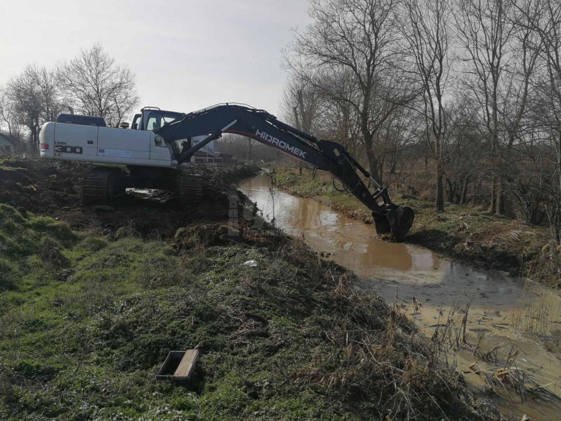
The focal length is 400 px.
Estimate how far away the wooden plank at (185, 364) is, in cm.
371.5
